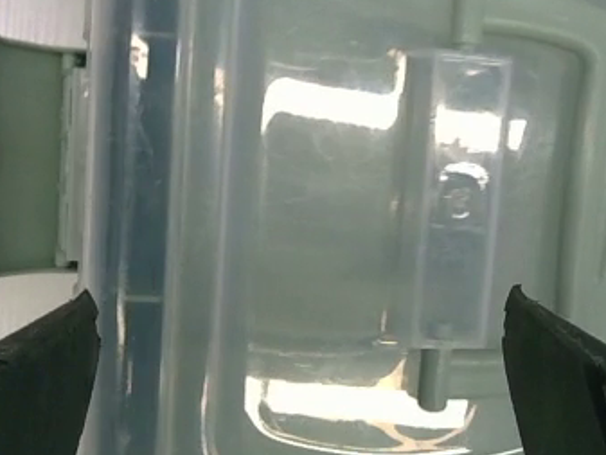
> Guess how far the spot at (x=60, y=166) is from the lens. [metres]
Roughly 0.282 metres from the viewpoint.
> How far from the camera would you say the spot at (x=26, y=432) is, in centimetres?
11.5 centimetres.
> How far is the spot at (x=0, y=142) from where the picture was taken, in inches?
About 10.5 inches.
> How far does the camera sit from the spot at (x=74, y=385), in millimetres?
It's 137 millimetres away.
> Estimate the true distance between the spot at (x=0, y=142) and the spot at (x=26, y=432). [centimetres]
Estimated: 18.0 centimetres.
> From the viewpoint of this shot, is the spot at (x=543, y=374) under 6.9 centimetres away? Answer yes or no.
No.
